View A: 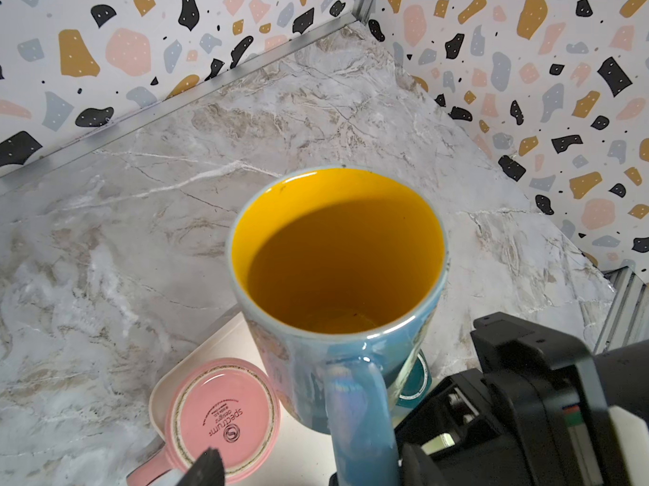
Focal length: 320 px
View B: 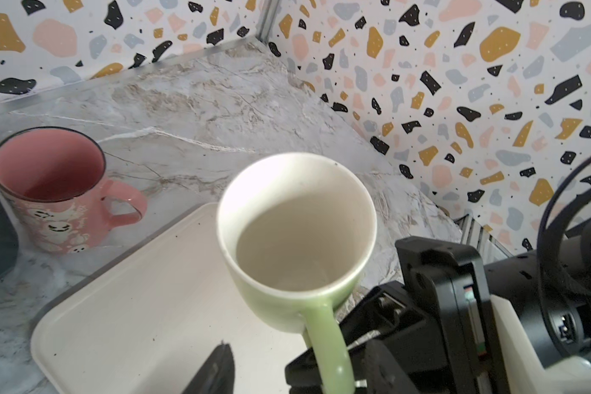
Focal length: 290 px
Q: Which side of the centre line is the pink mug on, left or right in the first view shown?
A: Left
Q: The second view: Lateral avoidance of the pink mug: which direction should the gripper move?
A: Right
